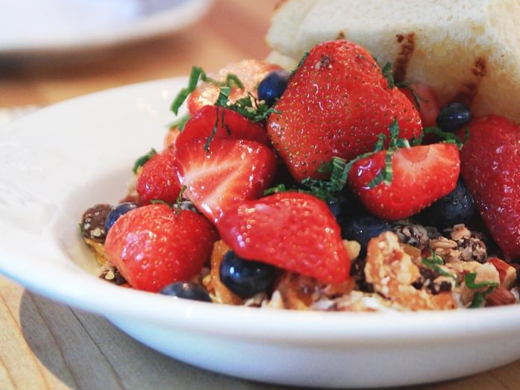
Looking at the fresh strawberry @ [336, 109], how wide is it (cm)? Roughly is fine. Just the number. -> 4
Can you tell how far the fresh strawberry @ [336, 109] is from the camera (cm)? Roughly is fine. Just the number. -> 44
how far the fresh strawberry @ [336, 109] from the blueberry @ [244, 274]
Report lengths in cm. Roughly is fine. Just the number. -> 6
